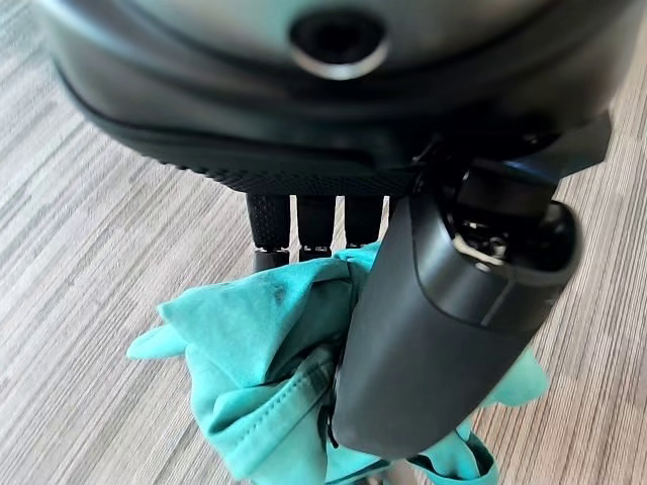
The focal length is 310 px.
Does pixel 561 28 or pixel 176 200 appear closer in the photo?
pixel 561 28

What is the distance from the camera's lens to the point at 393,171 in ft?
0.202

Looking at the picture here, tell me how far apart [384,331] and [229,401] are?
6.1cm

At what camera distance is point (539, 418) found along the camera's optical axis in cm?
41.7

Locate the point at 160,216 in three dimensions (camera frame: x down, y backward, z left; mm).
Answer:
(-66, -546, 315)

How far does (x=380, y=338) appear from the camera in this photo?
0.237 ft

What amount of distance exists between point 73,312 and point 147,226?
17.9cm

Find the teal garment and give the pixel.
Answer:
[253, 345]

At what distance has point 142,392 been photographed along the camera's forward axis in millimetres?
455

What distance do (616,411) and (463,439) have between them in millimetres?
438

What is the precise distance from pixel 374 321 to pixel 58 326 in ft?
2.085

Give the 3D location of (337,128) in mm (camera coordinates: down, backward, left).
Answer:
(-21, -50, 0)

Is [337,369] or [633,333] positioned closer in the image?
[337,369]

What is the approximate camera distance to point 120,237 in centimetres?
53.8

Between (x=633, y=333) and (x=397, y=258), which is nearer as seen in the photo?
(x=397, y=258)

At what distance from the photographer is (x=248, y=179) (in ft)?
0.234

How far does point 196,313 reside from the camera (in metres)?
0.096

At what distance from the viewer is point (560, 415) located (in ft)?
1.367
